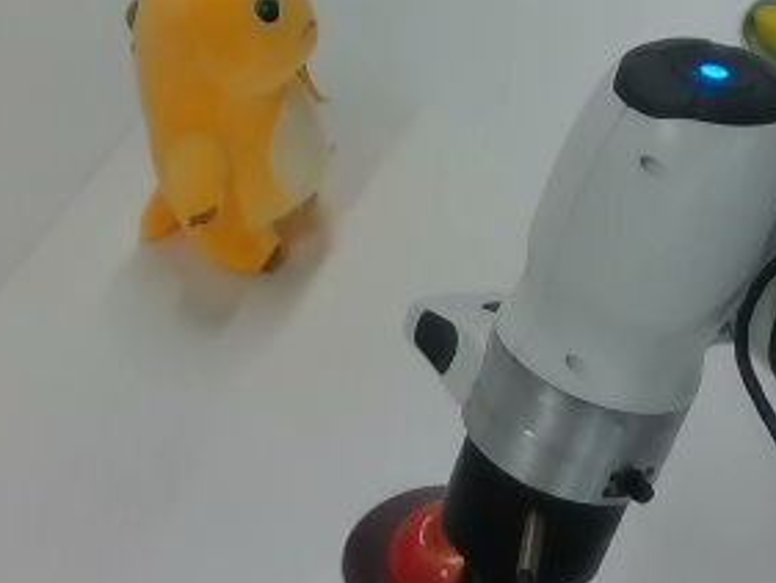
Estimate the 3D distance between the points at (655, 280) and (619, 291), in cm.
1.4
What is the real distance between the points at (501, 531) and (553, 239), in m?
0.131
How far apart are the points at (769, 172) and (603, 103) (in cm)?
6.6
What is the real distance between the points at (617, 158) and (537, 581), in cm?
19.0
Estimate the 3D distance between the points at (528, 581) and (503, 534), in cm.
2.4
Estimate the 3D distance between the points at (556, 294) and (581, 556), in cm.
12.2
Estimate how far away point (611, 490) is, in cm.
67.3
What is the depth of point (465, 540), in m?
0.708
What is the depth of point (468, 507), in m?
0.705
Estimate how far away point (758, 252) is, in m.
0.639
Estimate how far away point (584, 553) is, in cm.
69.9
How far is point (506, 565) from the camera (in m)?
0.699
